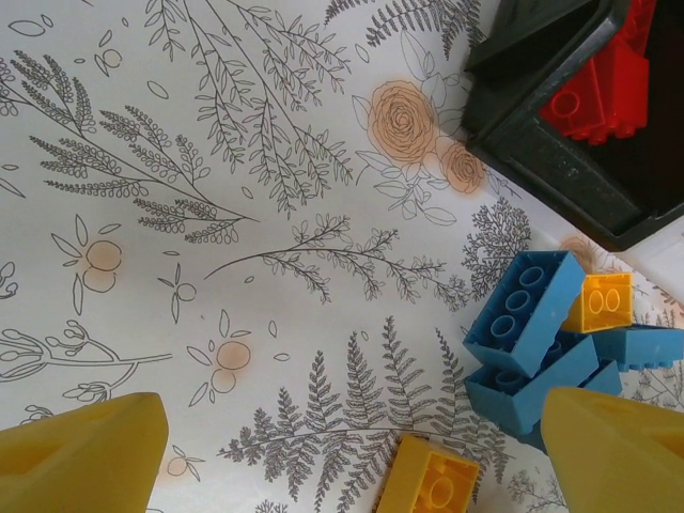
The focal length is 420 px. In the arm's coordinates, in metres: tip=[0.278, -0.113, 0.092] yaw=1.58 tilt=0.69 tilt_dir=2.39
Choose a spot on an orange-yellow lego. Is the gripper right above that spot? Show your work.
Orange-yellow lego: at (431, 480)
Going straight down, the gripper lands at: (252, 351)
Offset right in the picture ≈ 0.071 m
Offset up in the picture ≈ -0.061 m
Picture right, in the arm's axes = (cos(yaw), sin(yaw)) = (cos(1.58), sin(1.58)) = (-0.009, 1.000)
Picture up, in the arm's axes = (-sin(yaw), cos(yaw)) = (-1.000, -0.009)
Move = offset right · picture right + offset up · picture up = 0.071 · (-0.009, 1.000) + (-0.061) · (-1.000, -0.009) = (0.060, 0.072) m
Target = tip + move = (0.278, -0.113) + (0.060, 0.072) = (0.338, -0.041) m
Distance to move = √(0.060² + 0.072²) = 0.094 m
Lined up (within 0.02 m)? 0.094 ≥ 0.02, so no
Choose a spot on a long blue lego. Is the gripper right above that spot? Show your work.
Long blue lego: at (639, 346)
Going straight down, the gripper lands at: (252, 351)
Offset right in the picture ≈ 0.212 m
Offset up in the picture ≈ -0.016 m
Picture right, in the arm's axes = (cos(yaw), sin(yaw)) = (cos(1.58), sin(1.58)) = (-0.009, 1.000)
Picture up, in the arm's axes = (-sin(yaw), cos(yaw)) = (-1.000, -0.009)
Move = offset right · picture right + offset up · picture up = 0.212 · (-0.009, 1.000) + (-0.016) · (-1.000, -0.009) = (0.014, 0.212) m
Target = tip + move = (0.278, -0.113) + (0.014, 0.212) = (0.292, 0.099) m
Distance to move = √(0.014² + 0.212²) = 0.212 m
Lined up (within 0.02 m)? 0.212 ≥ 0.02, so no
